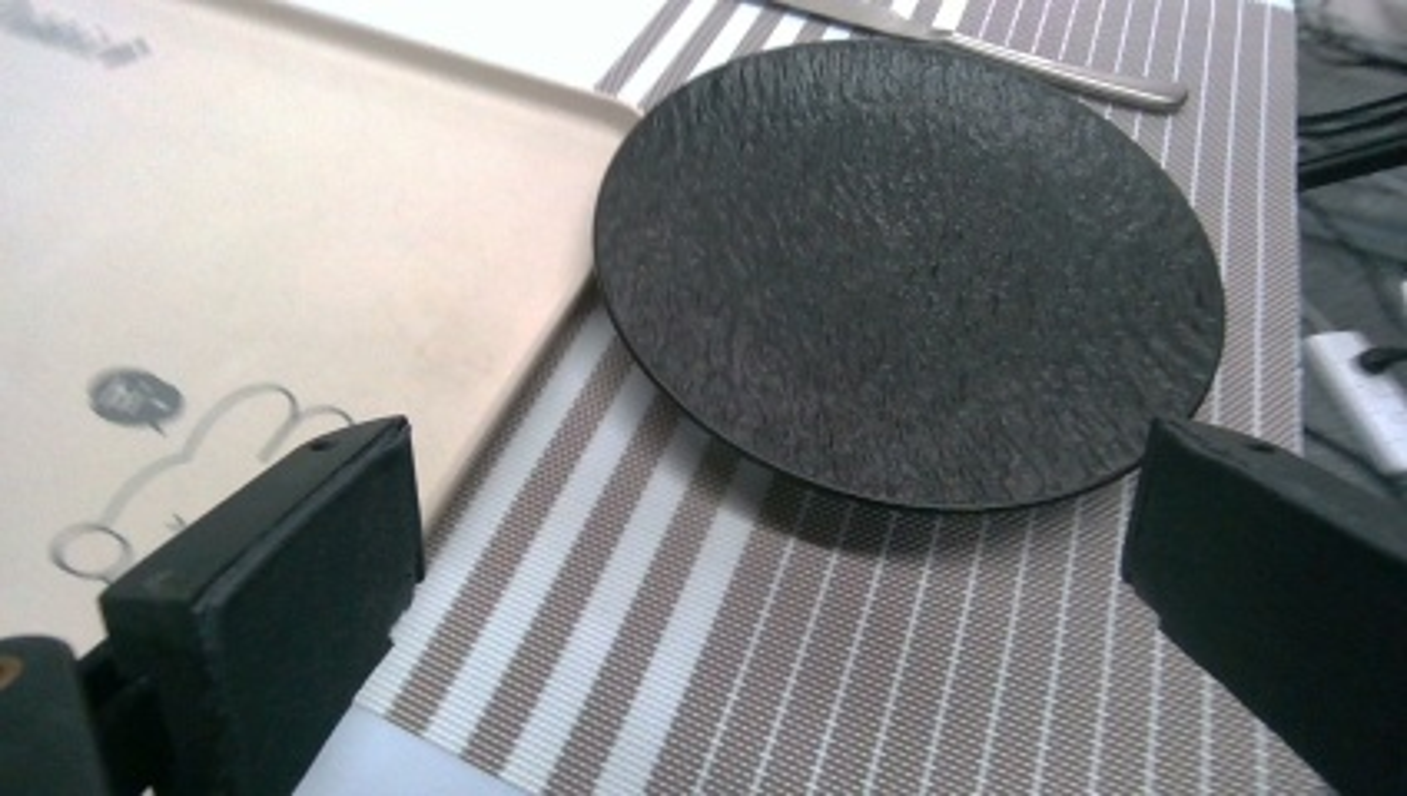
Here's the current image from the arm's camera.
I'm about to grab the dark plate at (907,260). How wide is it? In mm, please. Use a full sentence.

Measured across, the dark plate at (907,260) comes to 204 mm.

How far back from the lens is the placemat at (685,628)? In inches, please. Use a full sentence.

The placemat at (685,628) lies at roughly 7.7 in from the camera.

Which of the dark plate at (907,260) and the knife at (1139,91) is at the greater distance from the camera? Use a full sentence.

In terms of distance to the camera, between the dark plate at (907,260) and the knife at (1139,91) the larger belongs to the knife.

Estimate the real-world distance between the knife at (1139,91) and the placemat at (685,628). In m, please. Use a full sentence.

The distance of the knife at (1139,91) from the placemat at (685,628) is about 0.305 m.

